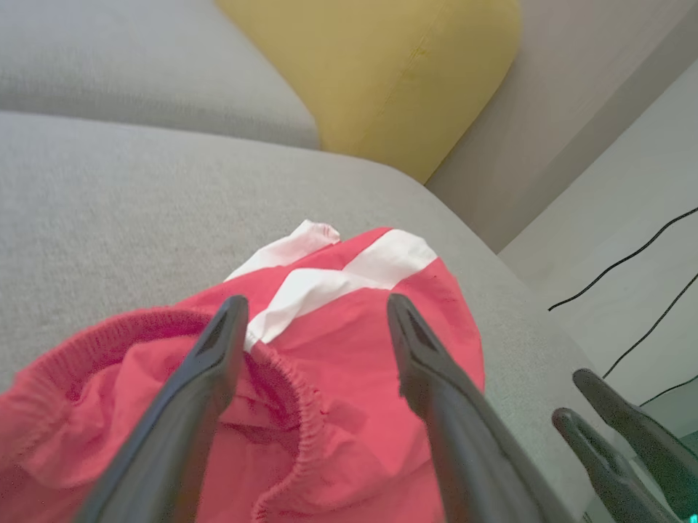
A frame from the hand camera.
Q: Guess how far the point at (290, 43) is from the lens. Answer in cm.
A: 71.7 centimeters
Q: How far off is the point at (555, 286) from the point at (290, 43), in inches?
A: 34.8 inches
